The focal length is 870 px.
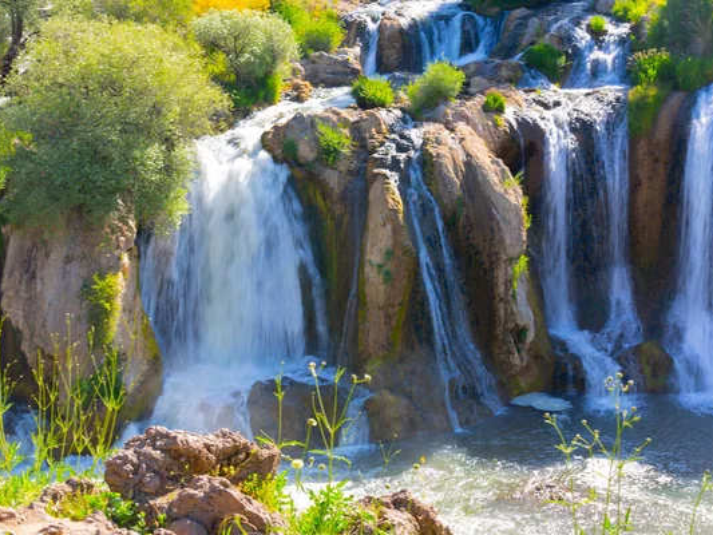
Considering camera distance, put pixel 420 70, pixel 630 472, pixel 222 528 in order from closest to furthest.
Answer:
pixel 222 528 < pixel 630 472 < pixel 420 70

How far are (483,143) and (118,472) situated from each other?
1228cm

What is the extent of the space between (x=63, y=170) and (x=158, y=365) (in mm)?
3363

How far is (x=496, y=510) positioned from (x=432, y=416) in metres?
3.28

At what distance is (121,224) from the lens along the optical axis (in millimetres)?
13766

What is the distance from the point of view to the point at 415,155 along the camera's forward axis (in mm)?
15492

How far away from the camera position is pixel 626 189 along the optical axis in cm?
1749

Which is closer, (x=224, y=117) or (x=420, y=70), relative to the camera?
(x=224, y=117)

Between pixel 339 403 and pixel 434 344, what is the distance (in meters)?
2.05

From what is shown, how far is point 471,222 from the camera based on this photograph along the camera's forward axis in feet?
49.5

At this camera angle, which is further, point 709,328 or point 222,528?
point 709,328

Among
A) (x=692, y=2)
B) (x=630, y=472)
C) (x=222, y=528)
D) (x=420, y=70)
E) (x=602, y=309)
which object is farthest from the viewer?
(x=420, y=70)

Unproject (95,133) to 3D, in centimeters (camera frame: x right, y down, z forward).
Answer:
(-413, -213, 1379)

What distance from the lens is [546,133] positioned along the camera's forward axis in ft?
57.3

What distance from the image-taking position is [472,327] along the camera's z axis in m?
14.9

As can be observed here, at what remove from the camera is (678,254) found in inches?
667

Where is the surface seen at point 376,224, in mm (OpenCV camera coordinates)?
(329, -713, 14256)

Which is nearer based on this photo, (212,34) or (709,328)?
(709,328)

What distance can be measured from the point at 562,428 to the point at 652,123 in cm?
748

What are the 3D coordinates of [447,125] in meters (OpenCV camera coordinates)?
(1.73, -2.71, 16.55)

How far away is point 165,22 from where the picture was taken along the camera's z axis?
21603mm

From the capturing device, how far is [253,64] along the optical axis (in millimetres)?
20427

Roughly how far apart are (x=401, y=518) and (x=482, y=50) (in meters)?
22.1
